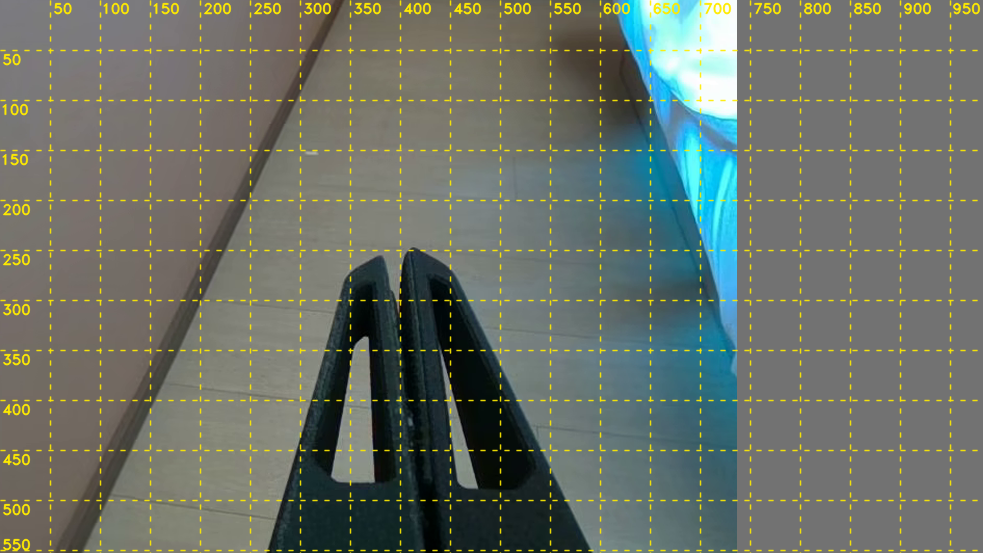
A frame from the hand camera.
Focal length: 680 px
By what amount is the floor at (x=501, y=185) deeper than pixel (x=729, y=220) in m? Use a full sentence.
The distance from the camera to the floor at (x=501, y=185) minus the distance to pixel (x=729, y=220) comes out to 0.81 meters.
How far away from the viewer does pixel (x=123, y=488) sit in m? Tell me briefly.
Pixel (x=123, y=488) has a depth from the camera of 0.88 meters.
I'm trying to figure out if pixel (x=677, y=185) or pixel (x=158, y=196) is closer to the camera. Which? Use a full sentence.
Of pixel (x=677, y=185) and pixel (x=158, y=196), the shallower in depth is pixel (x=158, y=196).
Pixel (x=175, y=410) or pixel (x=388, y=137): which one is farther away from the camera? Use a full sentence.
Between pixel (x=388, y=137) and pixel (x=175, y=410), the one that lies farther from the camera is pixel (x=388, y=137).
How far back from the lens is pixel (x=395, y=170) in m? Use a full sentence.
From where the picture was taken, pixel (x=395, y=170) is about 1.54 meters away.
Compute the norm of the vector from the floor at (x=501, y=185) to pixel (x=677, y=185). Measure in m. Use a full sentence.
The estimated distance from pixel (x=677, y=185) to the floor at (x=501, y=185) is 0.36 meters.
